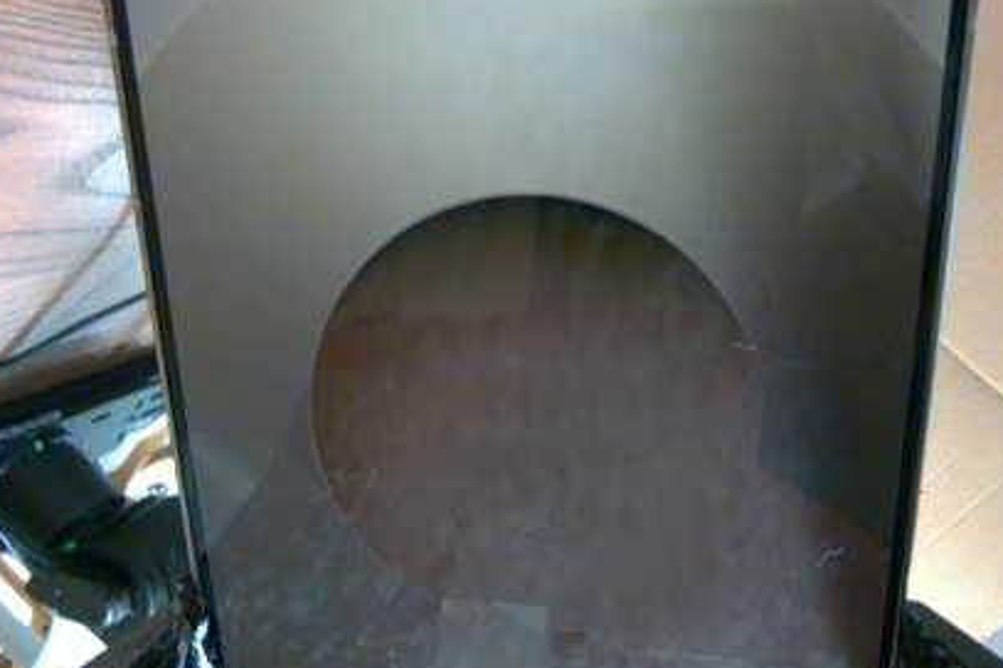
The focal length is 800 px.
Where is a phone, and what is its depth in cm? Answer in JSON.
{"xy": [545, 149], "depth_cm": 7.8}
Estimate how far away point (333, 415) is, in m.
0.087
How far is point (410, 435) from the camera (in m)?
0.087
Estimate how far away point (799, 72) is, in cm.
7.5
